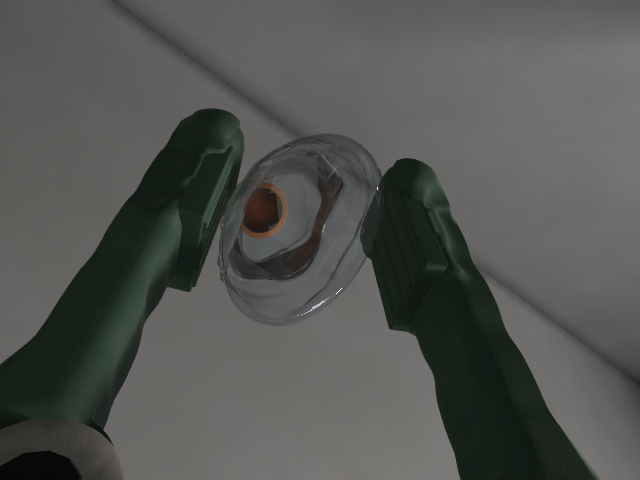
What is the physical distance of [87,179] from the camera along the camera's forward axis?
550 millimetres

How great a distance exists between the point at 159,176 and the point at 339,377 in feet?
1.99

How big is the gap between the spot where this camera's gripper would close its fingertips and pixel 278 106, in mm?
799

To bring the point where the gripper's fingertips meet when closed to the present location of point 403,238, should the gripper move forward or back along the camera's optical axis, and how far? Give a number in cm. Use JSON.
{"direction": "back", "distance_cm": 2.0}

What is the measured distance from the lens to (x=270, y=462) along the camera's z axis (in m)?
0.53

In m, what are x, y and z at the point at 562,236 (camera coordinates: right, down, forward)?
(0.575, -0.008, 1.179)

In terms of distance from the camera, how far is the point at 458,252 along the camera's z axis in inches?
4.49

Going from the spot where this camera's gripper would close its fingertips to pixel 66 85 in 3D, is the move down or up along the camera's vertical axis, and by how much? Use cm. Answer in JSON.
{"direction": "up", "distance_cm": 17.2}

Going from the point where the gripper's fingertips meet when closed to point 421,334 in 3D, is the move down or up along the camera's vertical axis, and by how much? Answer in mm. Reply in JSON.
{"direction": "down", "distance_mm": 36}

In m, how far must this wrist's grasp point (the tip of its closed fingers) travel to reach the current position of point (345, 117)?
0.81

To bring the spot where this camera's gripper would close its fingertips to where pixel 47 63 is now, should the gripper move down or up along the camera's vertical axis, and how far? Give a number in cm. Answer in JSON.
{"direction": "up", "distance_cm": 19.7}

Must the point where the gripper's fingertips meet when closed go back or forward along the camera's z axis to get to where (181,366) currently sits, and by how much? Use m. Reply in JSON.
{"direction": "forward", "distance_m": 0.376}

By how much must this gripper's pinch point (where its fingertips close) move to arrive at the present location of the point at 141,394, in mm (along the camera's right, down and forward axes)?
(-163, 159, 330)

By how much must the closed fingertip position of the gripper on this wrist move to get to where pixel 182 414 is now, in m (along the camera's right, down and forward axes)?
(-0.130, 0.185, 0.349)

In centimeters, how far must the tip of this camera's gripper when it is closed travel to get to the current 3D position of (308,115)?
80.8

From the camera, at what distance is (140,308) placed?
8.0cm

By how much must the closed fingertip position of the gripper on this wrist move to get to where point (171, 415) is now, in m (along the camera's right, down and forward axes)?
(-0.138, 0.183, 0.340)

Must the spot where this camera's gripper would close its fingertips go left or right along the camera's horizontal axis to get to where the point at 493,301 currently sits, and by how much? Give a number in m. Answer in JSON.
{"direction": "right", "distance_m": 0.039}

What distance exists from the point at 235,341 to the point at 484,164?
0.67 meters

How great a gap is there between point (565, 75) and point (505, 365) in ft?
3.03
